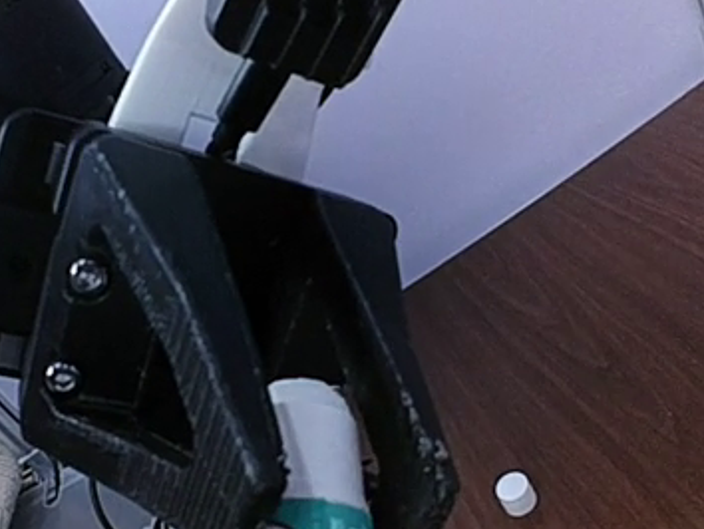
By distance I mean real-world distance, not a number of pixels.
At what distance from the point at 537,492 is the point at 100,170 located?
0.420 m

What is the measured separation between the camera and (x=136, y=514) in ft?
2.067

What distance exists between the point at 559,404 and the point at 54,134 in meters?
0.451

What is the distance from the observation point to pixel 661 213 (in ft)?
1.987

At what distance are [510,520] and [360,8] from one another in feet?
1.314

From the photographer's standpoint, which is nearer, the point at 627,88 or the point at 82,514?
the point at 82,514

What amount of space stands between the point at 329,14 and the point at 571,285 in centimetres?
51.1

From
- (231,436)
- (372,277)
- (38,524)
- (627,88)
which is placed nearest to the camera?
(231,436)

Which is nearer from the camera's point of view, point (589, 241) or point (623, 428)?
point (623, 428)

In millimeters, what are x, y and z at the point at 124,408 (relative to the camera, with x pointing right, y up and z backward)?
(-46, -30, -129)

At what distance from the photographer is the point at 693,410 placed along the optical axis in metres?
0.432

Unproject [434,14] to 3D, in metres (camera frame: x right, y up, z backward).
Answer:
(0.090, 0.261, -0.676)

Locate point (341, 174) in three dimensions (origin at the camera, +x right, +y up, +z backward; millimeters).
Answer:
(-11, 96, -715)

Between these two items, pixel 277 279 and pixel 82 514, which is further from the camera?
pixel 82 514

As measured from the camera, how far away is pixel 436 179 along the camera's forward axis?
751 millimetres

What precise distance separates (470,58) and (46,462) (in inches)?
26.79

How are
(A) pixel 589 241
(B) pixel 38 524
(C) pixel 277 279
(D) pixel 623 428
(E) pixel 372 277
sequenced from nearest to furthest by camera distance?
(E) pixel 372 277, (C) pixel 277 279, (D) pixel 623 428, (A) pixel 589 241, (B) pixel 38 524

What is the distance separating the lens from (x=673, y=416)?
0.437 meters

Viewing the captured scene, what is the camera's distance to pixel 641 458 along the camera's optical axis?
42.5cm

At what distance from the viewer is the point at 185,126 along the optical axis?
0.506 ft

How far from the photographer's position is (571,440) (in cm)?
46.9

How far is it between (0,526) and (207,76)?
69.9 cm

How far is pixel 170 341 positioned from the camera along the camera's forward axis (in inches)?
3.88
